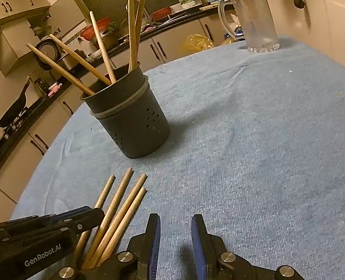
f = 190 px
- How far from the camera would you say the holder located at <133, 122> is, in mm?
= 213
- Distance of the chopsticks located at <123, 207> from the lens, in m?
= 0.184
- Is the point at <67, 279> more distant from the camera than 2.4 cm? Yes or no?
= Yes.
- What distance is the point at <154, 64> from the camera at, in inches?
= 56.3
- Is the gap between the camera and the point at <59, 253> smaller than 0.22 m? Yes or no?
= Yes.
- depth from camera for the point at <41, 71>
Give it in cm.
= 156.3
